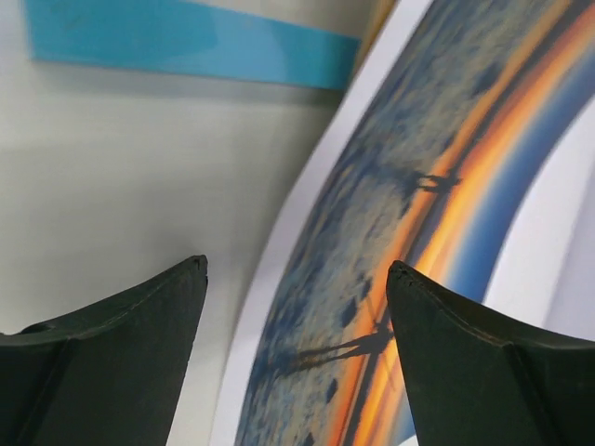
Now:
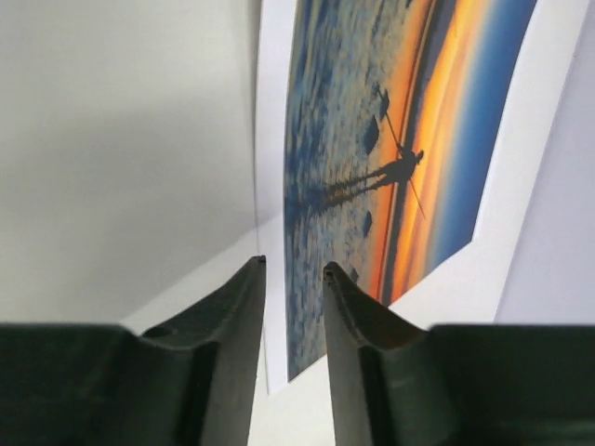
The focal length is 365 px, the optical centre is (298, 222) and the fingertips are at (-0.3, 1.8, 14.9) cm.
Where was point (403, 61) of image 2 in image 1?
[389, 256]
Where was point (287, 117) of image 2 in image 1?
[276, 295]
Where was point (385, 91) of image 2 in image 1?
[369, 278]
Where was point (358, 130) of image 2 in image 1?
[338, 307]
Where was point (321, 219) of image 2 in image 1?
[285, 382]
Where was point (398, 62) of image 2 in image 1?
[385, 256]
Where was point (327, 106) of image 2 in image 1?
[314, 288]
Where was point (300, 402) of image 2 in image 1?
out of view
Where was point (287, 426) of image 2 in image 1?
out of view
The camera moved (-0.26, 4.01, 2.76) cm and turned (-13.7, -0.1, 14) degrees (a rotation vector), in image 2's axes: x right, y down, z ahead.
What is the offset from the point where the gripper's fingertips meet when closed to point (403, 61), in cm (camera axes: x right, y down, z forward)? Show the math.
Match in image 1: (389, 256)
Lens distortion: small
Without the rotation = (389, 256) rotated by (13.7, 0.1, -14) degrees = (386, 146)
Shift in y = 146 - 61 = 85 px
Pixels from centre = 146 - 222 = -76 px
Depth = (focal length * move down - pixels from centre * move ahead) / shift = (365 * 4.01 - (-76) * 2.76) / 85 = (1463.65 - (-209.76)) / 85 = 1673.41 / 85 = 19.7 cm
Right of the camera = (x - centre x) * depth / focal length = (403 - 298) * 19.7 / 365 = 5.7 cm
Down from the camera = (y - centre y) * depth / focal length = (61 - 222) * 19.7 / 365 = -8.7 cm
Offset = (right, down, depth) - fingertips = (5.7, -8.7, 19.7) - (-0.3, 1.8, 14.9) = (6.0, -10.5, 4.8) cm
Between the fingers? no
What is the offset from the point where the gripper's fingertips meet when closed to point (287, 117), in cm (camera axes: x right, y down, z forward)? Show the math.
Match in image 1: (276, 295)
Lens distortion: small
Without the rotation = (276, 295) rotated by (13.7, 0.1, -14) degrees = (284, 211)
Shift in y = 211 - 117 = 94 px
Pixels from centre = 211 - 222 = -11 px
Depth = (focal length * move down - pixels from centre * move ahead) / shift = (365 * 4.01 - (-11) * 2.76) / 94 = (1463.65 - (-30.36)) / 94 = 1494.01 / 94 = 15.9 cm
Right of the camera = (x - centre x) * depth / focal length = (287 - 298) * 15.9 / 365 = -0.5 cm
Down from the camera = (y - centre y) * depth / focal length = (117 - 222) * 15.9 / 365 = -4.6 cm
Offset = (right, down, depth) - fingertips = (-0.5, -4.6, 15.9) - (-0.3, 1.8, 14.9) = (-0.2, -6.4, 1.0) cm
Between the fingers? no
